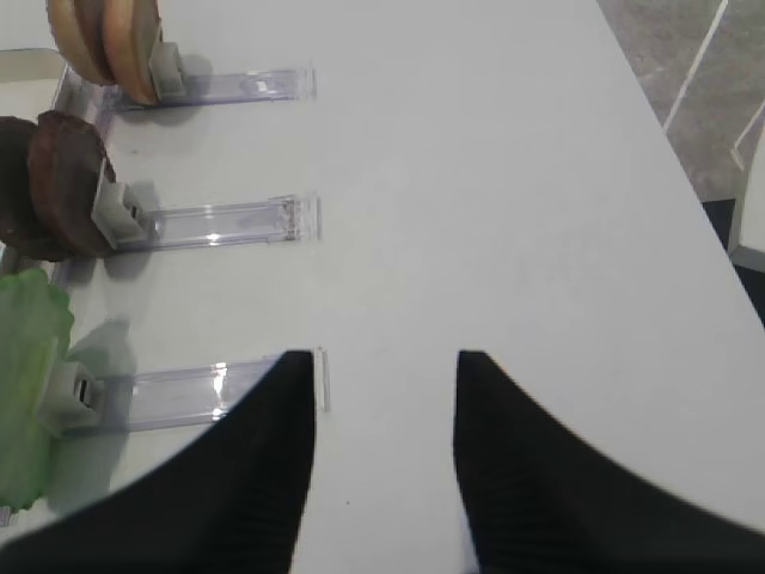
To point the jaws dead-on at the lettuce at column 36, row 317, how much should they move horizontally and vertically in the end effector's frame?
It's 17.5 centimeters left and 5.8 centimeters down in the gripper's frame.
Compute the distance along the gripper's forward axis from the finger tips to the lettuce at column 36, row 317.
Something like 17.0 centimeters.
